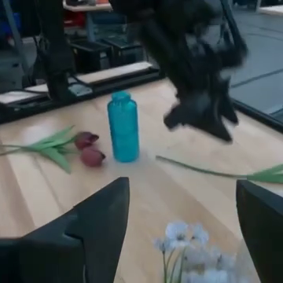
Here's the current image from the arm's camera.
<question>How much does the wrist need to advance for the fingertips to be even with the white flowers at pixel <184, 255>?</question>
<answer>174 mm.</answer>
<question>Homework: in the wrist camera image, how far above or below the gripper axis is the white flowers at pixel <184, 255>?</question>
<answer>Down by 210 mm.</answer>
